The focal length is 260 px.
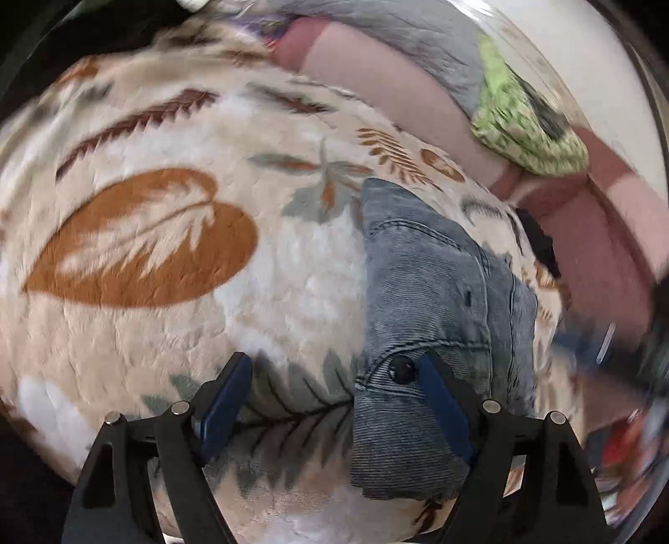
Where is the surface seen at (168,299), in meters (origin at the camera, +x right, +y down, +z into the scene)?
(-0.083, 0.006, 0.109)

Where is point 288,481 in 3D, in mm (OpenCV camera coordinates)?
(-22, 94, 98)

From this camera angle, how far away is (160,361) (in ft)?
0.310

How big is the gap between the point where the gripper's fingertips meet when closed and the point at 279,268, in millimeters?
61

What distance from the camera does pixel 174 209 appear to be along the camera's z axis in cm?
13.5

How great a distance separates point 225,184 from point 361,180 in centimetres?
15.0

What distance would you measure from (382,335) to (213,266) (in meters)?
0.099

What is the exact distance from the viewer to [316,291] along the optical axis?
0.159 m

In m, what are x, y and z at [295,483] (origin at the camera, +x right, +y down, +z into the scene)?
(-0.019, 0.096, 0.099)

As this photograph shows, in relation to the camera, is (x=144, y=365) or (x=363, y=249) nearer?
(x=144, y=365)

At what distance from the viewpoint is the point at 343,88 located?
467 mm

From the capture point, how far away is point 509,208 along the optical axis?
2.067ft

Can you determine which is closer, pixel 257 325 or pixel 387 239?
pixel 257 325

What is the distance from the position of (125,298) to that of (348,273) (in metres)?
0.142

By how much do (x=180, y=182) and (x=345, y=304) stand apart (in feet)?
0.471

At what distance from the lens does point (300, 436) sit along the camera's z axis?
0.364 ft

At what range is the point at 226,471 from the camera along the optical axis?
0.286ft

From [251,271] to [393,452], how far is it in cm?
12.0

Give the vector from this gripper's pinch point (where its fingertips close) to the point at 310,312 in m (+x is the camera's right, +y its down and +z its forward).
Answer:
(-0.013, -0.020, 0.018)

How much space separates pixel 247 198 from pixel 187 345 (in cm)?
11.2

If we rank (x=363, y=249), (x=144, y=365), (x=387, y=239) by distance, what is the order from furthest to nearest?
(x=363, y=249) → (x=387, y=239) → (x=144, y=365)

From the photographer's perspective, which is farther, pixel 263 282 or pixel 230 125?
pixel 230 125

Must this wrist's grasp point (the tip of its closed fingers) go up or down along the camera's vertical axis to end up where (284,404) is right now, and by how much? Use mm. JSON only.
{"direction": "down", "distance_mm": 23}

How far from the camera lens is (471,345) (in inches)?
4.92

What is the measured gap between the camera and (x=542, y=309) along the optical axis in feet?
1.244

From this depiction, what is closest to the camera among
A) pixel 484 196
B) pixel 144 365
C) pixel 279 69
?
pixel 144 365

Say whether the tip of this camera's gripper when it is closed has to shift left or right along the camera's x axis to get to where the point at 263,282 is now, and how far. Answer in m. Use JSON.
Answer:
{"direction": "left", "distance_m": 0.040}
